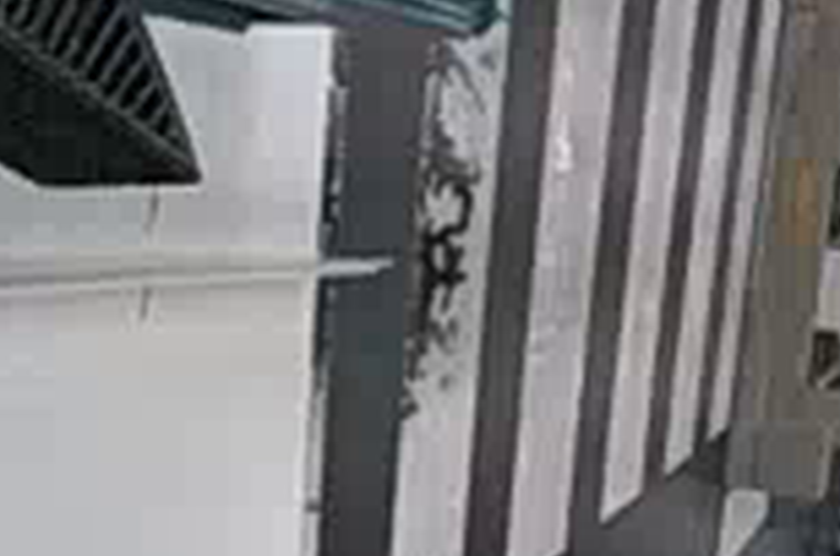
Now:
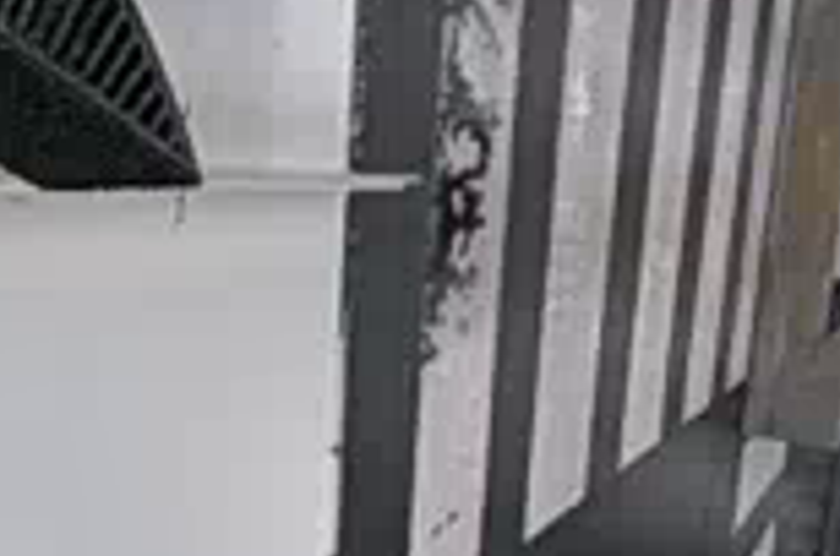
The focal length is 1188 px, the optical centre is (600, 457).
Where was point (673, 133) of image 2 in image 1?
[655, 187]
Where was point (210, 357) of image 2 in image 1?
[174, 446]
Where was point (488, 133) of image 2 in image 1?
[470, 188]
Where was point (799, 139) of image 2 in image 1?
[780, 187]
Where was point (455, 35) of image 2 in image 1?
[438, 93]
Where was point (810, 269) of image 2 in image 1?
[792, 318]
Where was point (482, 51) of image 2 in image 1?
[466, 108]
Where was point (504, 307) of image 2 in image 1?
[485, 362]
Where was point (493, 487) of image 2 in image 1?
[473, 542]
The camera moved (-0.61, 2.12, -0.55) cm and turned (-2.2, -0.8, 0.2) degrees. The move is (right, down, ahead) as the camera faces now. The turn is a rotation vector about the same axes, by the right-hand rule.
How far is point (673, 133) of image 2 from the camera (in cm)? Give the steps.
In image 1: (655, 187)
Lens distortion: small
With the camera's turn undone = (655, 187) rotated by (2.2, 0.8, -0.2) degrees = (671, 138)
Shift in y = 138 - 133 = 5 px, too small to triangulate
Depth by eye ≈ 415.6 cm
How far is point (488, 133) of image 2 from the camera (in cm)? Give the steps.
In image 1: (470, 188)
Lens distortion: small
With the camera's turn undone = (470, 188) rotated by (2.2, 0.8, -0.2) degrees = (485, 140)
Shift in y = 140 - 133 = 7 px, too small to triangulate
Depth by eye ≈ 263.4 cm
